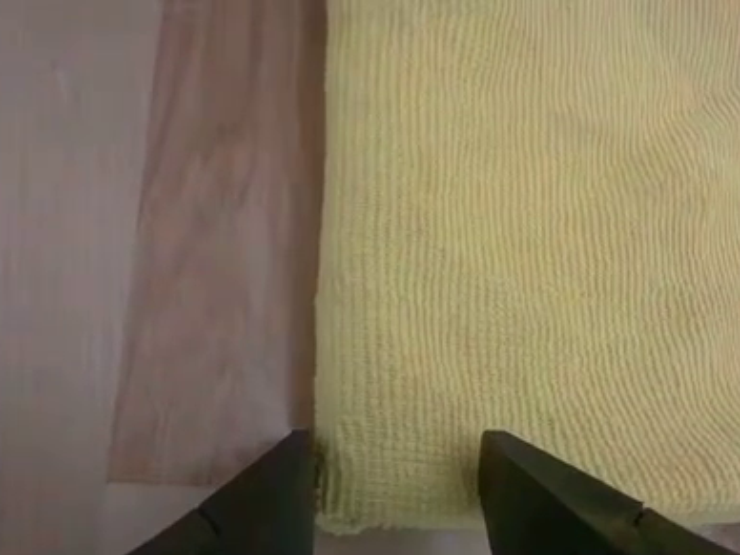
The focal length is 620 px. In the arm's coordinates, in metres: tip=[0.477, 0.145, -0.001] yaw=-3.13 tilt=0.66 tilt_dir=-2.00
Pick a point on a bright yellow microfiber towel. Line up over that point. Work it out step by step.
Bright yellow microfiber towel: at (597, 294)
Spot straight below the gripper: (397, 451)
Offset right in the picture ≈ 0.049 m
Offset up in the picture ≈ 0.035 m
Picture right, in the arm's axes = (cos(yaw), sin(yaw)) = (cos(-3.13), sin(-3.13)) = (-1.000, -0.012)
Picture up, in the arm's axes = (-sin(yaw), cos(yaw)) = (0.012, -1.000)
Move = offset right · picture right + offset up · picture up = 0.049 · (-1.000, -0.012) + 0.035 · (0.012, -1.000) = (-0.049, -0.036) m
Goal = tip + move = (0.477, 0.145) + (-0.049, -0.036) = (0.428, 0.109) m
Length of the move = √((-0.049)² + (-0.036)²) = 0.061 m
Lined up before the move (within 0.02 m)? 0.061 ≥ 0.02, so no
